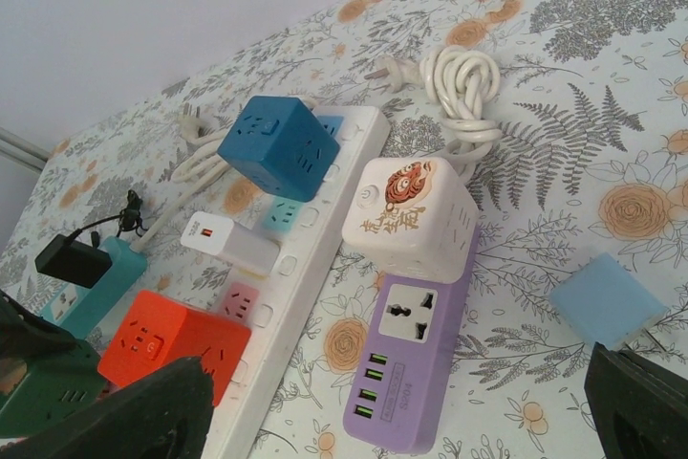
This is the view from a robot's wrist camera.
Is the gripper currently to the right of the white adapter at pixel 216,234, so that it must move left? yes
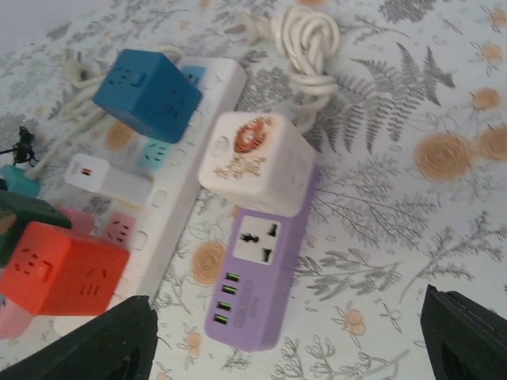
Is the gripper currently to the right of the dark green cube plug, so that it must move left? yes
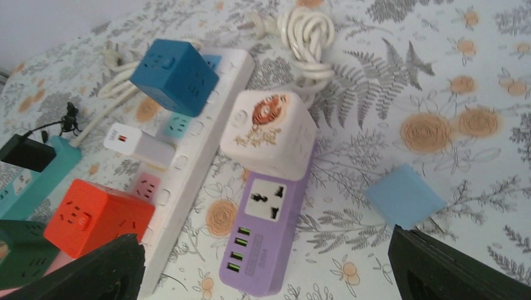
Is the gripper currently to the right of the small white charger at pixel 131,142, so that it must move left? yes
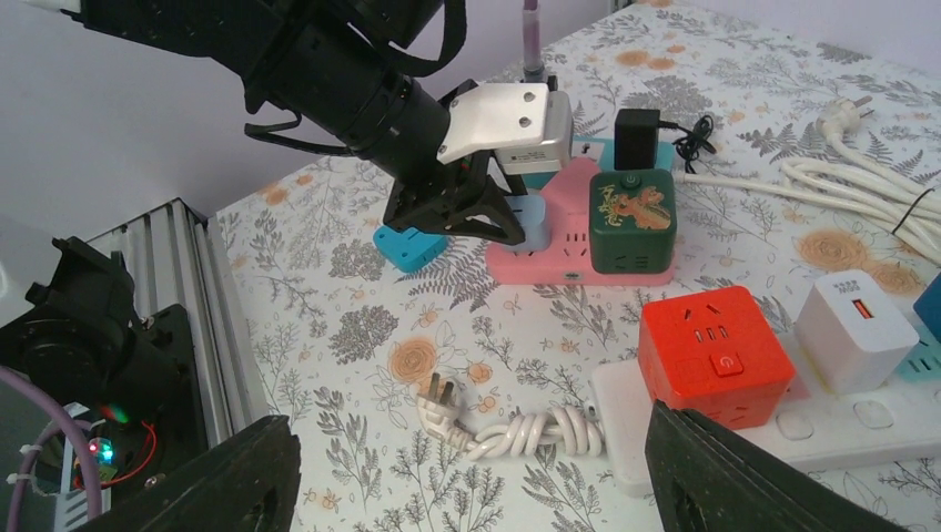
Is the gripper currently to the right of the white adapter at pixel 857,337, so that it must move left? no
